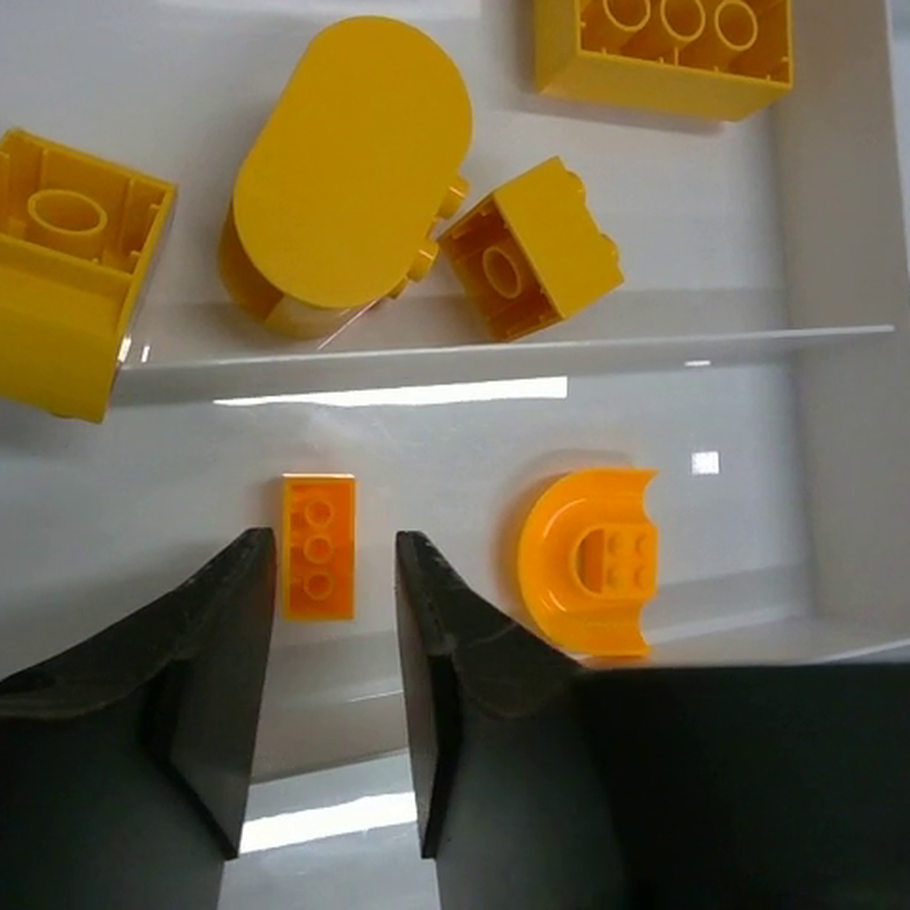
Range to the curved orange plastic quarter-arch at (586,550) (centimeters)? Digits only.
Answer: 18.8
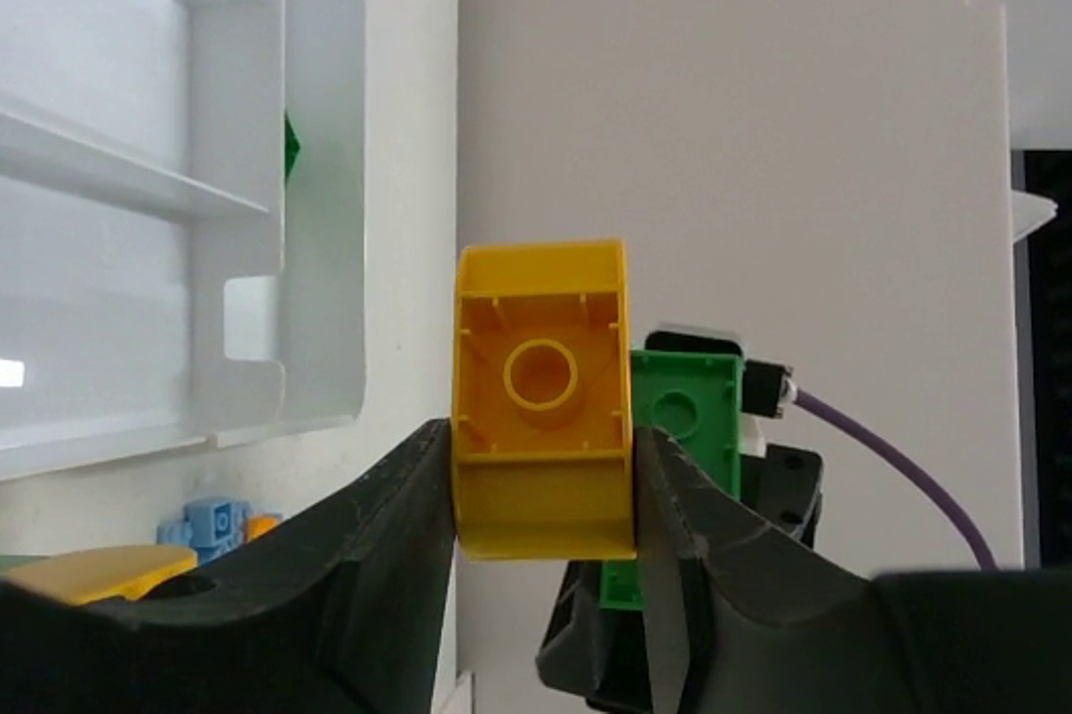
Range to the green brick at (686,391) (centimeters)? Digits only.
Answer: 19.8
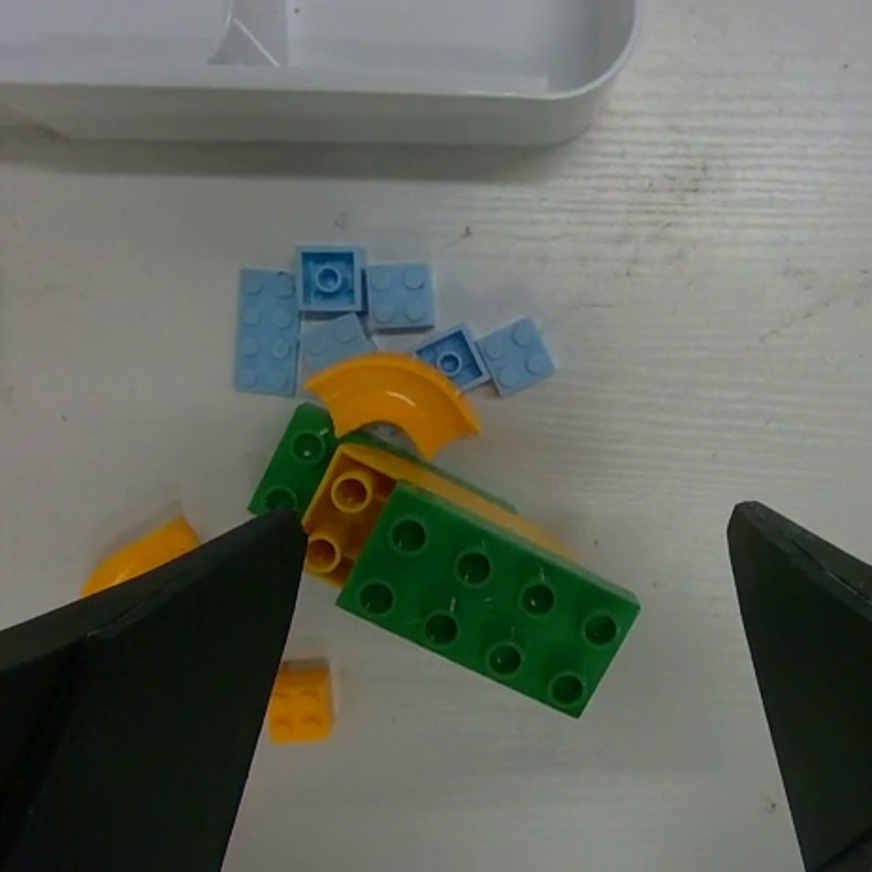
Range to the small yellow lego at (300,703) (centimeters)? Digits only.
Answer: 20.0
